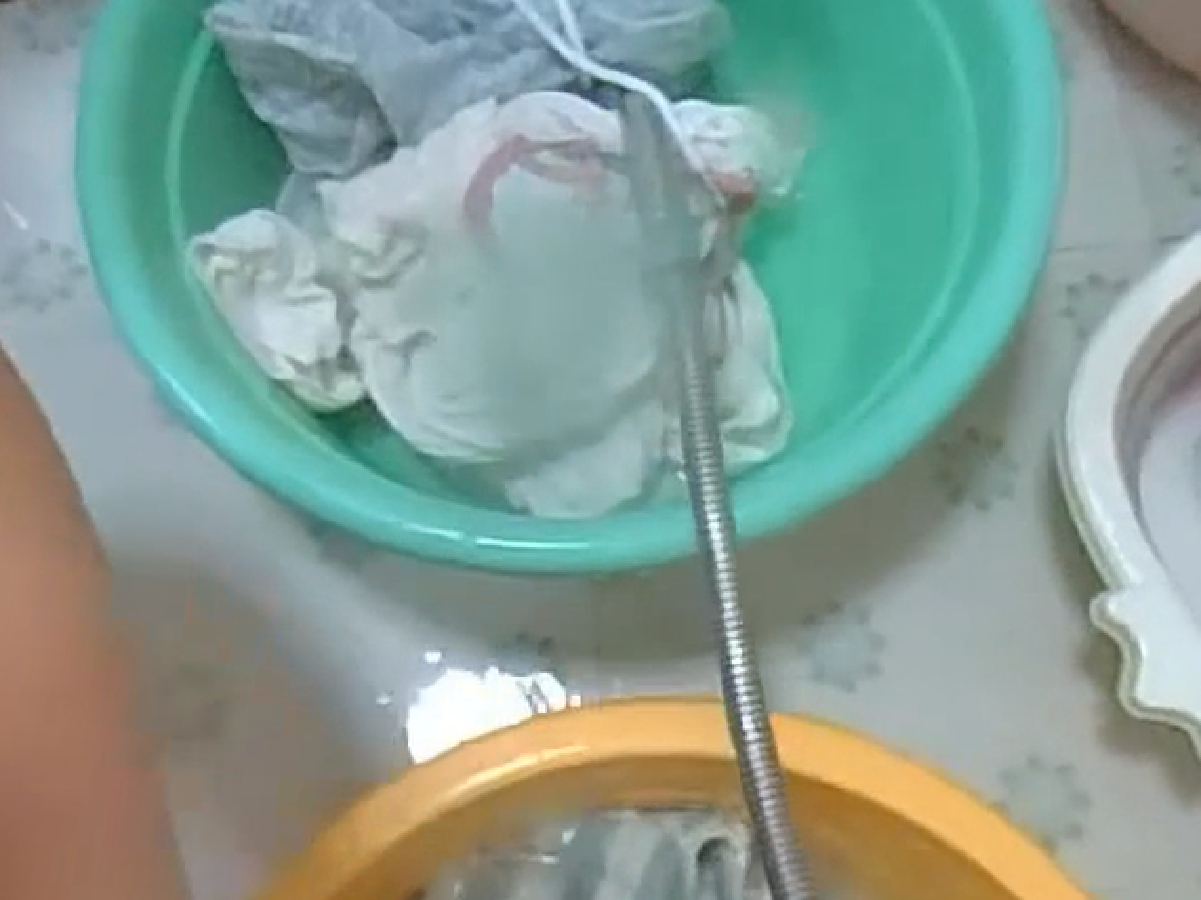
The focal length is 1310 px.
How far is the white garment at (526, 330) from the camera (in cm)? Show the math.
Edges: (214, 303), (770, 303)
Physical span: about 25.0 cm
Span in pixels = 770 - 214 = 556 px
Distance from the camera = focal length * physical span / span in pixels = 1310 * 25.0 / 556 = 58.9 cm
